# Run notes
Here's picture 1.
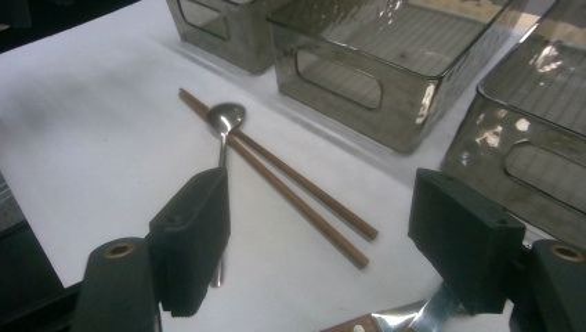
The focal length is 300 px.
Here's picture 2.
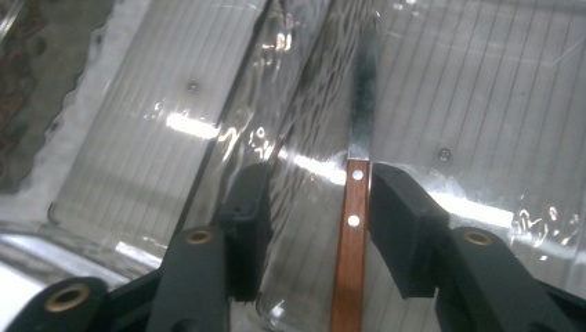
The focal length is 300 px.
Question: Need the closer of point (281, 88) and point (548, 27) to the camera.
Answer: Point (281, 88)

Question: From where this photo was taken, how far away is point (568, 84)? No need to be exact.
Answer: About 0.18 metres

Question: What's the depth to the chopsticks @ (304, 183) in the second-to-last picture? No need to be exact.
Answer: About 0.23 metres

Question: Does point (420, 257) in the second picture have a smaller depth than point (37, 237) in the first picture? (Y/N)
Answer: Y

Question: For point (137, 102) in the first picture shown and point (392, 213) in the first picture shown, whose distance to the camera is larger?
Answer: Point (137, 102) in the first picture shown

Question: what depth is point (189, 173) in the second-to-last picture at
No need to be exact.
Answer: About 0.25 metres

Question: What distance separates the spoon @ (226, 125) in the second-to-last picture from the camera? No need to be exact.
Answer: About 0.28 metres

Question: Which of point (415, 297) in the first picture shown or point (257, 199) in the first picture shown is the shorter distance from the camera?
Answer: Point (415, 297) in the first picture shown

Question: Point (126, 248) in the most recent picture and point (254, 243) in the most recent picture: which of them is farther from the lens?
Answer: Point (126, 248) in the most recent picture

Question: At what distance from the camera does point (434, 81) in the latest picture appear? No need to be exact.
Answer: About 0.19 metres

